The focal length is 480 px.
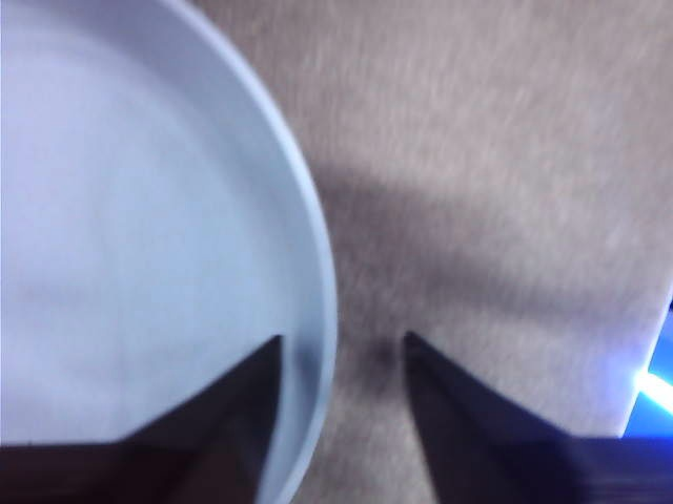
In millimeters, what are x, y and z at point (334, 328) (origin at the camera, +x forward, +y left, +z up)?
(129, 3, -20)

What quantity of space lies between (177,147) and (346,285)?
0.214 ft

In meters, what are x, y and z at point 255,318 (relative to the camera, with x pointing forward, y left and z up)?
(0.141, 0.027, -0.020)

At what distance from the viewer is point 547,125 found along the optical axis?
5.27 inches

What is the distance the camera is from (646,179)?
13.2 centimetres

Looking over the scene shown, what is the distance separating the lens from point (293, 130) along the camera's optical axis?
0.14m

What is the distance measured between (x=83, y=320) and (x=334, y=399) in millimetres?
84

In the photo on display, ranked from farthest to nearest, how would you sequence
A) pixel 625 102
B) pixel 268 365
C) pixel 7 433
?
pixel 7 433
pixel 625 102
pixel 268 365

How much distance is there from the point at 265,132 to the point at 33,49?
8.3cm

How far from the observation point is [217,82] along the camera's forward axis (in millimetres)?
130

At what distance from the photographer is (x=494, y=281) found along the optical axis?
0.459ft

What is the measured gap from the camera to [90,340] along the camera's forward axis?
0.502 ft

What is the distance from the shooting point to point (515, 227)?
13.8 cm

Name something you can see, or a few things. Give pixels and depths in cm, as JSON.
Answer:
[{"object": "blue plate", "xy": [127, 231], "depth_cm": 14.9}]

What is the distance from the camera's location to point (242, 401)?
9.3 cm

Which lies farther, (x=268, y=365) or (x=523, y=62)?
(x=523, y=62)

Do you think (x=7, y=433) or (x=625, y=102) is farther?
(x=7, y=433)

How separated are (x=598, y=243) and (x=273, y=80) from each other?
0.10m
